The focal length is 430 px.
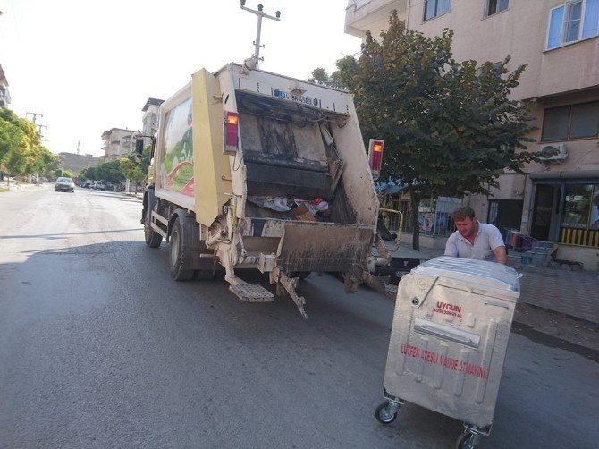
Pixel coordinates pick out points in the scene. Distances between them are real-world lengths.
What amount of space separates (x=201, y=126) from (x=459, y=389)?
4.44 metres

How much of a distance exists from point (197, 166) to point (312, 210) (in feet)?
5.56

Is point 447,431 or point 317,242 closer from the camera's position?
point 447,431

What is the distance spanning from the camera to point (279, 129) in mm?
6195

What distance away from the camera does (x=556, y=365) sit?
4.96 m

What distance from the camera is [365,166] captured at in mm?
5871

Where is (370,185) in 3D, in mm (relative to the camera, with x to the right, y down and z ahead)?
(944, -517, 5738)

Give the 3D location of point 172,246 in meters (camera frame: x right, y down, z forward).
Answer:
(-2.09, 0.36, 7.09)

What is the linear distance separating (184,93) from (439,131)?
510 cm

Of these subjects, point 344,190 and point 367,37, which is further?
point 367,37

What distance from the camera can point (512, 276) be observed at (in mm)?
3117

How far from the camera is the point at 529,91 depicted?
14227 mm

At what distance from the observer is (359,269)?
18.3ft

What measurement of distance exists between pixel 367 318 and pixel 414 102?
5.44 meters

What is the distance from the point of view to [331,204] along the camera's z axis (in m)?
6.38

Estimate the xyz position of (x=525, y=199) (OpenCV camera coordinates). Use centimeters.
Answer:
(764, -83, 1462)

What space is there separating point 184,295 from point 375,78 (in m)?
6.46

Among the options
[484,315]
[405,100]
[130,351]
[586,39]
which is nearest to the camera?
[484,315]

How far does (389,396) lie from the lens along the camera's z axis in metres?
3.01

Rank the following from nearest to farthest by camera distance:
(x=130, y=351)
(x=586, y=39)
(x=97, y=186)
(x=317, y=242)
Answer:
(x=130, y=351) → (x=317, y=242) → (x=586, y=39) → (x=97, y=186)

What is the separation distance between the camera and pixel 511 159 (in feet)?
30.1

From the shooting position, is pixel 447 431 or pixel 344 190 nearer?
pixel 447 431

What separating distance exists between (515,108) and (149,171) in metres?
8.33
